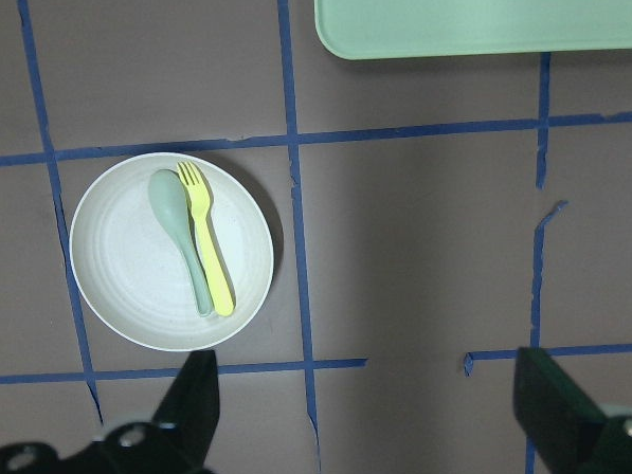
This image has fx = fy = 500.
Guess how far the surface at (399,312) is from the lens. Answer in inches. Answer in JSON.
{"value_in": 20.2}
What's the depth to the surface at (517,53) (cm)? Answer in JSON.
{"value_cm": 45.3}
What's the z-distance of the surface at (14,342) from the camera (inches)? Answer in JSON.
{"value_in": 21.3}
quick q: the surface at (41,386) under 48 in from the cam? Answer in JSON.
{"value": true}
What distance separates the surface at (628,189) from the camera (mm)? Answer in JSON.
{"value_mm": 475}
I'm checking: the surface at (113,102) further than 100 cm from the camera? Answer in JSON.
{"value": false}
